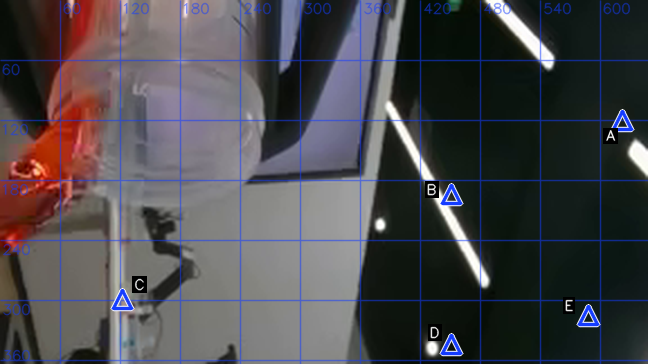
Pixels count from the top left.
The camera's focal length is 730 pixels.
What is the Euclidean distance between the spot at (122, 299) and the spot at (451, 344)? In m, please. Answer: 4.00 m.
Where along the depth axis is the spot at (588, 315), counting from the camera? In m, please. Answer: 4.98 m.
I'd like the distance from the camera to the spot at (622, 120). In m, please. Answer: 4.55 m.
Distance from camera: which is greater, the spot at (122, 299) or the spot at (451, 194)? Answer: The spot at (451, 194).
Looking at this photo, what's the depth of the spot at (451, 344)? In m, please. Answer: 6.11 m.
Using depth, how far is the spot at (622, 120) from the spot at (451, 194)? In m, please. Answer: 1.61 m.
